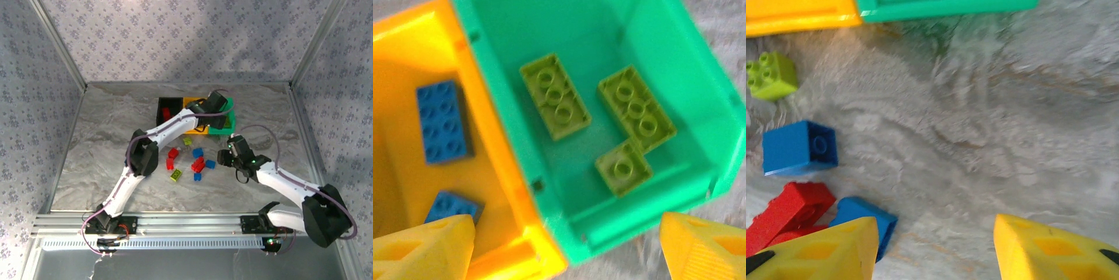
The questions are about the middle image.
Work out where to send the fingers, relative to themselves, to reach the orange bin seen at (396,70). (Unit: m) Digits only. Positive means left and down and forward.
0.118, -0.048, 0.093
